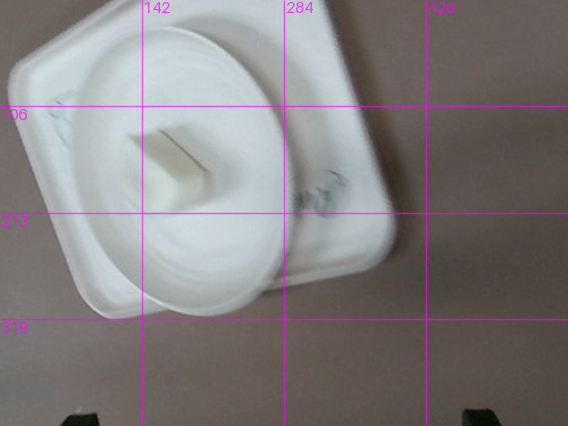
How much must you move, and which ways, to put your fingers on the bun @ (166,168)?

8.9 centimeters left, then 5.3 centimeters up, then 24.5 centimeters forward

